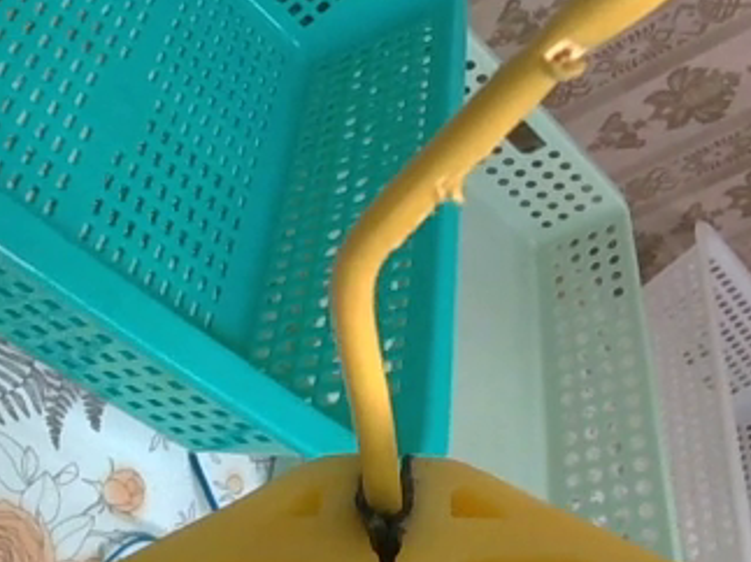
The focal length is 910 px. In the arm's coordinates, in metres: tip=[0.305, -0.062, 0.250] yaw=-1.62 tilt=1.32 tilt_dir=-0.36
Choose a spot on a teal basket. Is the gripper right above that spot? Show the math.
Teal basket: pixel (119, 35)
Spot straight below the gripper: below the image
Error right in the image: about 0.068 m
Error up in the image: about 0.315 m
Image right, in the arm's axes = (cos(yaw), sin(yaw)) = (cos(-1.62), sin(-1.62)) = (-0.049, -0.999)
Image up, in the arm's axes = (-sin(yaw), cos(yaw)) = (0.999, -0.049)
Move = error right * image right + error up * image up = 0.068 * (-0.049, -0.999) + 0.315 * (0.999, -0.049) = (0.311, -0.083) m
Goal = tip + move = (0.305, -0.062) + (0.311, -0.083) = (0.616, -0.145) m
Length of the move = sqrt(0.311^2 + (-0.083)^2) = 0.322 m
Lined up (within 0.02 m)? 0.322 >= 0.02, so no
